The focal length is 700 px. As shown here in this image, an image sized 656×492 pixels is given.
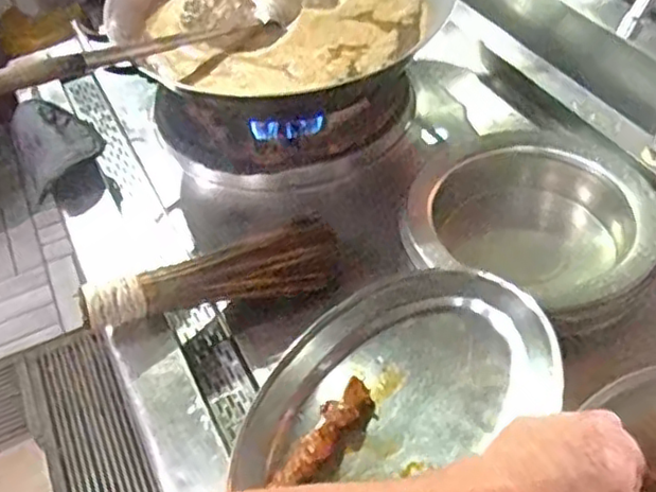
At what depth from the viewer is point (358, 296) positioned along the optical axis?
2.461 ft

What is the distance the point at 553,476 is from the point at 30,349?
152.0 cm

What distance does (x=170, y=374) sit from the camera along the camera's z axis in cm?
73.2

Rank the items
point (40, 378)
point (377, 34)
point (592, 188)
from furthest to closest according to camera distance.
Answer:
point (40, 378) > point (377, 34) > point (592, 188)

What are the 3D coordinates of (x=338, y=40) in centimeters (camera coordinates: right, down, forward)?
(1.5, -28.0, 95.1)

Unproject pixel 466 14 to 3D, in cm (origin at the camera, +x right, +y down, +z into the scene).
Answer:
(23.4, -39.0, 117.2)

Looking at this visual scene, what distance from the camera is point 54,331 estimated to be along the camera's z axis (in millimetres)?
1718

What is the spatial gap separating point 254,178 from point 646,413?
567 mm

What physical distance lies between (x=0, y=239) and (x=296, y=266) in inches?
54.55

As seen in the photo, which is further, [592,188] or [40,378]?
[40,378]

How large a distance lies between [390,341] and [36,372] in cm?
119.3

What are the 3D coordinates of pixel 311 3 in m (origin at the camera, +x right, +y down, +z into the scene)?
(-0.025, -0.353, 1.015)

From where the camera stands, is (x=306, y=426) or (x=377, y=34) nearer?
(x=306, y=426)

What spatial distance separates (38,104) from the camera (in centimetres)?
95.4

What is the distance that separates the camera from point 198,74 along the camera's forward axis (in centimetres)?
91.3

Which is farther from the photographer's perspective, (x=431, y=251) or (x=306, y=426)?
(x=431, y=251)

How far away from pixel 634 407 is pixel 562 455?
0.223m

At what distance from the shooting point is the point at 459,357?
707 mm

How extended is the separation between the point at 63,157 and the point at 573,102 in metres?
0.704

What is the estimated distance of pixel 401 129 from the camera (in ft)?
3.257

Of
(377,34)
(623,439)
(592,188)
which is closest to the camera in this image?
(623,439)

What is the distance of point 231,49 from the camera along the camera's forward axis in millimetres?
948

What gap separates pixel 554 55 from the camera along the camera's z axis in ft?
3.652
